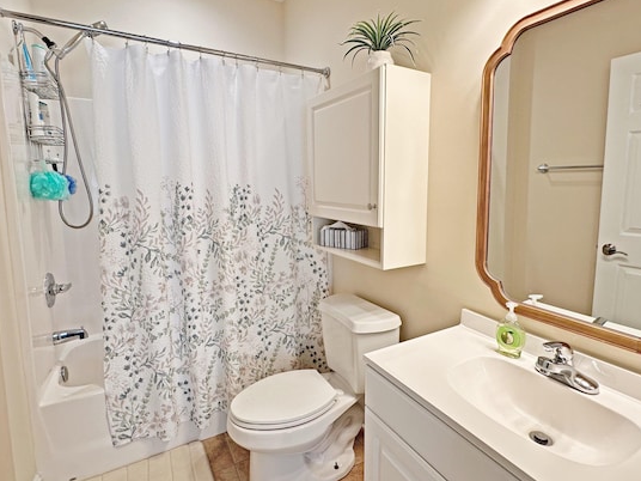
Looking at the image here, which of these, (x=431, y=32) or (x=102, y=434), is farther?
(x=102, y=434)

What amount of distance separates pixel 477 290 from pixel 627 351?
1.44 feet

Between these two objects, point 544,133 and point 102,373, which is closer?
point 544,133

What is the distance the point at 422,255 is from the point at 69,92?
217cm

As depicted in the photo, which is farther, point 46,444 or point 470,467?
point 46,444

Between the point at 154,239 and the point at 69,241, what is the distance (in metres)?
0.79

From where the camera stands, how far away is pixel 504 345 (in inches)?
41.5

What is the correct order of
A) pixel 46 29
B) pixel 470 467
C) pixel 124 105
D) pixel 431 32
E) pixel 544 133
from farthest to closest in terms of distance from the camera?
pixel 46 29 > pixel 124 105 > pixel 431 32 > pixel 544 133 > pixel 470 467

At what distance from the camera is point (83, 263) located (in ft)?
6.96

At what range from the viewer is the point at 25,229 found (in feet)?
5.29

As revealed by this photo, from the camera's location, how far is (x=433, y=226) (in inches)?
54.3

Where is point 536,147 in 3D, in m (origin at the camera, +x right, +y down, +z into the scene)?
(0.67, -0.29, 1.02)

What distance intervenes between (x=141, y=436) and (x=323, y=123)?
1.83 m

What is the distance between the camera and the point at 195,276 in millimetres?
1774

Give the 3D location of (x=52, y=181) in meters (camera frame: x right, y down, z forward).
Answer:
(-1.31, -0.30, 1.70)

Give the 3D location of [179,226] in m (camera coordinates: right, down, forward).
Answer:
(-0.71, -0.07, 1.74)

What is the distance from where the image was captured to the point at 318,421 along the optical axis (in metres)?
1.49

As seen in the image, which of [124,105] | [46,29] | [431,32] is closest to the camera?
[431,32]

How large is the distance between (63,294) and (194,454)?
1191 millimetres

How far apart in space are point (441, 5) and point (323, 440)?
1968 mm

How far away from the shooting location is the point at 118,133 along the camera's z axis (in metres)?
1.62

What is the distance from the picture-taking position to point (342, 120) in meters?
1.48

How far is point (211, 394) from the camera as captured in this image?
193 centimetres
